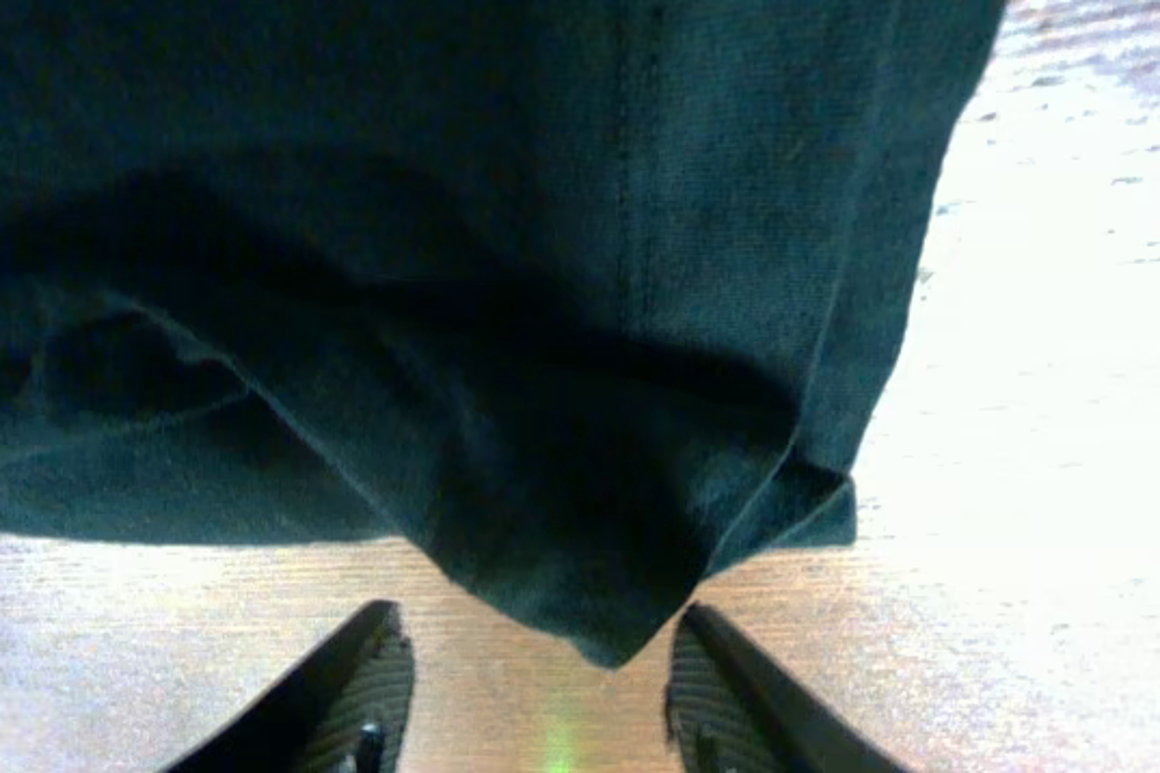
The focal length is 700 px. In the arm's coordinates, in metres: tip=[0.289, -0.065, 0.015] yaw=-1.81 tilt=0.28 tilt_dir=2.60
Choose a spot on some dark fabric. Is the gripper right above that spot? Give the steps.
Dark fabric: pixel (342, 268)
Where the gripper would land: (552, 508)
Offset right in the picture: about -0.026 m
Offset up in the picture: about 0.044 m
Picture right, in the arm's axes = (cos(yaw), sin(yaw)) = (cos(-1.81), sin(-1.81)) = (-0.237, -0.972)
Picture up, in the arm's axes = (-sin(yaw), cos(yaw)) = (0.972, -0.237)
Move = offset right * picture right + offset up * picture up = -0.026 * (-0.237, -0.972) + 0.044 * (0.972, -0.237) = (0.049, 0.015) m
New position = tip + move = (0.289, -0.065) + (0.049, 0.015) = (0.338, -0.050) m
Distance to move = sqrt(0.049^2 + 0.015^2) = 0.051 m
Lined up (within 0.02 m)? 0.051 >= 0.02, so no
